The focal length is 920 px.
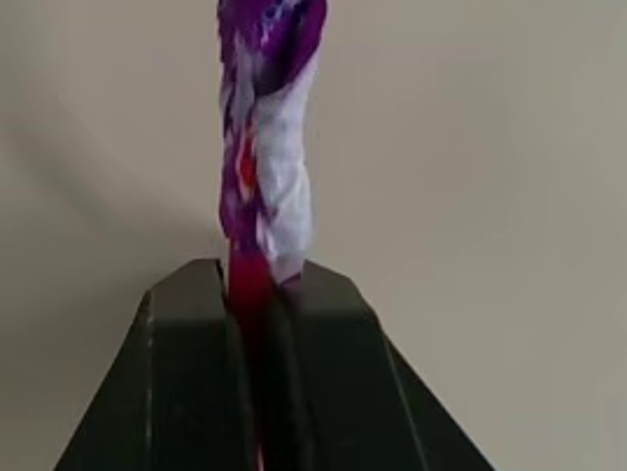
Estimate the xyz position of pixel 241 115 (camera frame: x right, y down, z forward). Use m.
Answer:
(-0.006, -0.011, 0.080)

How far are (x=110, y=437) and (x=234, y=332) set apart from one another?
1.5cm

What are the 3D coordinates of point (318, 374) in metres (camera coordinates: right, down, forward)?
(0.000, 0.011, 0.072)

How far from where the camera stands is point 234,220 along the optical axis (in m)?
0.082

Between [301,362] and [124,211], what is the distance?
3.9cm

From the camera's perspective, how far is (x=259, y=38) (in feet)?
0.260

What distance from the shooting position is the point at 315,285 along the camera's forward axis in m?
0.084

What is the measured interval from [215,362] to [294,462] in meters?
0.011

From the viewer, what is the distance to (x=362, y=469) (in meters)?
0.066

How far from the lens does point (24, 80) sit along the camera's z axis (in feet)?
0.330

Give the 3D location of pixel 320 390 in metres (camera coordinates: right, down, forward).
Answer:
(0.000, 0.012, 0.071)

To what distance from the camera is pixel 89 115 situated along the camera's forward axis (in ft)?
0.336

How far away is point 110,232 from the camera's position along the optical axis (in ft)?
0.337

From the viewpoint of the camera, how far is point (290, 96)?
0.264 feet

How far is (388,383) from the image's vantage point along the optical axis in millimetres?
73
